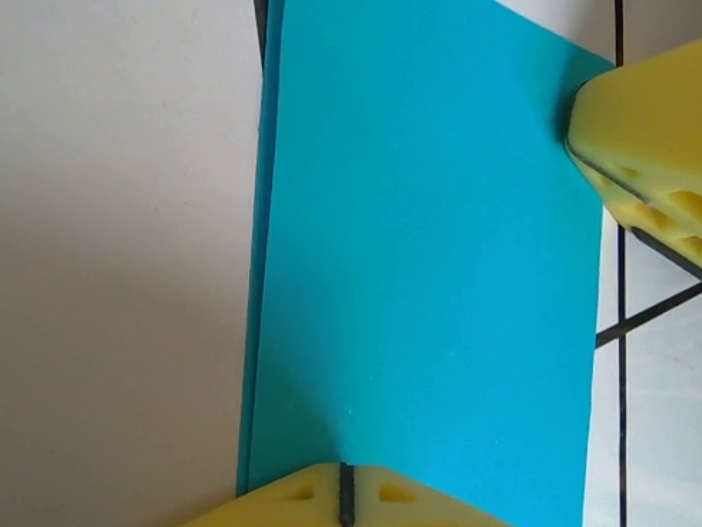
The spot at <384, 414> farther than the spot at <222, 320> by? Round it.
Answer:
2 centimetres.
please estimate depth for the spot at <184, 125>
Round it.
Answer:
7 centimetres.
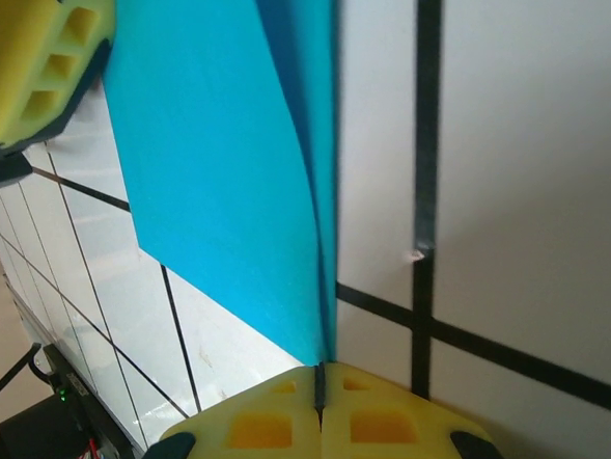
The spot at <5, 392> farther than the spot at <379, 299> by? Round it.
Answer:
55 centimetres.
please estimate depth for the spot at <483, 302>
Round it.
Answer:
6 centimetres.
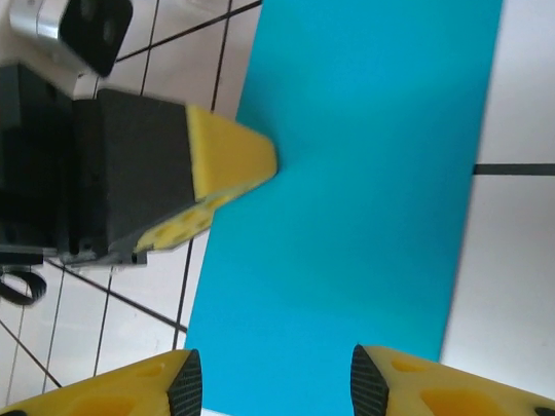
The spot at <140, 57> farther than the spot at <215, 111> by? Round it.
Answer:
8 centimetres.
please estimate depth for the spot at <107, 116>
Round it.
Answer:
14 centimetres.
